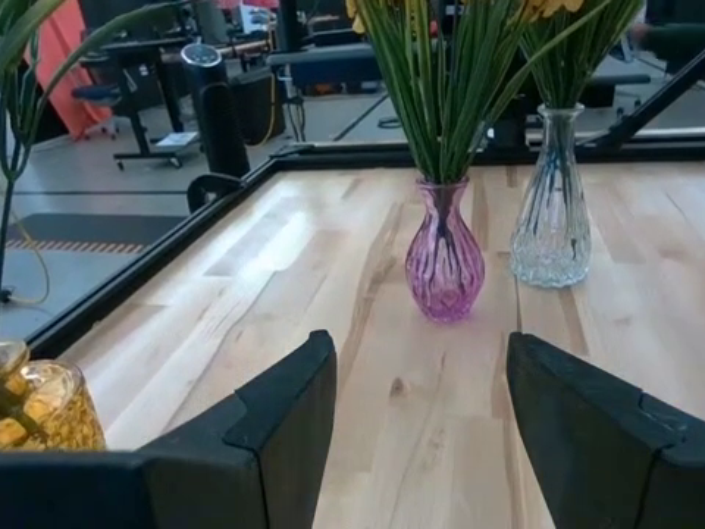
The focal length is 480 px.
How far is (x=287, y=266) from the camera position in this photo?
19.11 inches

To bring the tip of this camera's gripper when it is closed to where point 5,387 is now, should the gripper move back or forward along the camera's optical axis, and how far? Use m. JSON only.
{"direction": "forward", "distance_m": 0.108}

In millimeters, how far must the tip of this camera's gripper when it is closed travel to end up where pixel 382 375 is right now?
225

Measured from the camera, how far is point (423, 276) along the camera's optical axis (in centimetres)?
35.5

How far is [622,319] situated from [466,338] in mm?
119

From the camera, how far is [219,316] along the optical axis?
1.374 feet

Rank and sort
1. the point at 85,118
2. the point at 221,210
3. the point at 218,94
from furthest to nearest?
the point at 85,118, the point at 218,94, the point at 221,210

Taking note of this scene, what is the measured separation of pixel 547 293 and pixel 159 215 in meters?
3.030

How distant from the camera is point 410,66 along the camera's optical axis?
30.3cm

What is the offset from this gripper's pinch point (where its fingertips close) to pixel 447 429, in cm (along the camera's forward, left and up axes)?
(16.9, -4.0, -7.8)

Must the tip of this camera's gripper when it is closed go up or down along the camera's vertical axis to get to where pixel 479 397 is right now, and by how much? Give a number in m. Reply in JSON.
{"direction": "down", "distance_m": 0.064}

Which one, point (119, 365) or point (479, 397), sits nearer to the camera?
point (479, 397)

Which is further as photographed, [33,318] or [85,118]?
[85,118]

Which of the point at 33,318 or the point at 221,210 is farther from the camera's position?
the point at 33,318

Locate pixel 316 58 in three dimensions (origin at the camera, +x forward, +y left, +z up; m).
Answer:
(1.024, 0.076, 0.441)

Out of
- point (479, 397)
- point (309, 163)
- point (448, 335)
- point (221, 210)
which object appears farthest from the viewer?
point (309, 163)

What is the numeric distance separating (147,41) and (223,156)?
293.8 cm

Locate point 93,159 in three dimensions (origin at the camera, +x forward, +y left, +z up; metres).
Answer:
(4.410, 2.331, 0.946)

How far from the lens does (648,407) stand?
6.7 centimetres

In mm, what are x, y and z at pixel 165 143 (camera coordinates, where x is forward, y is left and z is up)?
(4172, 1600, 1038)

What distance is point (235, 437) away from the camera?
0.204 ft

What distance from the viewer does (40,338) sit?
38.9cm

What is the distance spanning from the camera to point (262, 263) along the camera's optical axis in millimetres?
498

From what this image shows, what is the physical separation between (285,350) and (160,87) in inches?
173.63

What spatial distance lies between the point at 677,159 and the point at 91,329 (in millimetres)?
737

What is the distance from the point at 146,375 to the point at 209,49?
4.707 ft

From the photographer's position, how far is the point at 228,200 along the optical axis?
0.642m
